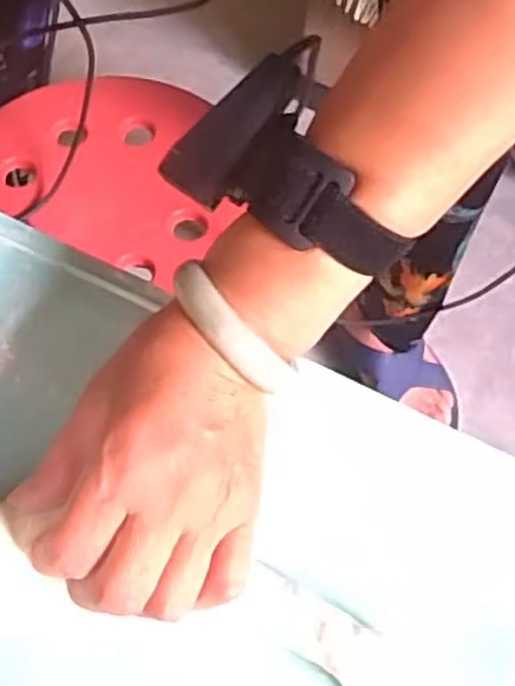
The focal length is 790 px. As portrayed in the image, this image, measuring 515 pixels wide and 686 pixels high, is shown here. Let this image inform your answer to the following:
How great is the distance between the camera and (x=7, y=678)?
12.89 inches

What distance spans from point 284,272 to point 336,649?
0.151m

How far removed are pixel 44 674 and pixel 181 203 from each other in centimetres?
46.9

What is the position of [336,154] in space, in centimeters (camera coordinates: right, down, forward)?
(2.8, -7.1, 29.1)

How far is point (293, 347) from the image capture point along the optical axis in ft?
1.078

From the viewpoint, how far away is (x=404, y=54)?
27.7cm

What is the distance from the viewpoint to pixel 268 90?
32.5cm

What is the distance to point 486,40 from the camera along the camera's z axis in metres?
0.264

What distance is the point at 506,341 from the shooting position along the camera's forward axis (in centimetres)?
102.6

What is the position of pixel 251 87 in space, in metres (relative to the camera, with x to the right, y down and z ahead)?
(-0.004, -0.109, 0.326)

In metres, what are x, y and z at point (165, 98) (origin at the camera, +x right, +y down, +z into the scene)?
(-0.094, -0.250, 0.772)

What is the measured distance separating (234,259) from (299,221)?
3.3cm

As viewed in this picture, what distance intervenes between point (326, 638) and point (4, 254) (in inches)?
9.93

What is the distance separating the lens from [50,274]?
414 millimetres

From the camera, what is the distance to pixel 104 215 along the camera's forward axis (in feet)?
2.363

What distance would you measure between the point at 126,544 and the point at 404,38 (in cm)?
21.1

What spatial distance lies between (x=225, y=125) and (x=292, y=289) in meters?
0.077

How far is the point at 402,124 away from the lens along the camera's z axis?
27.9 centimetres
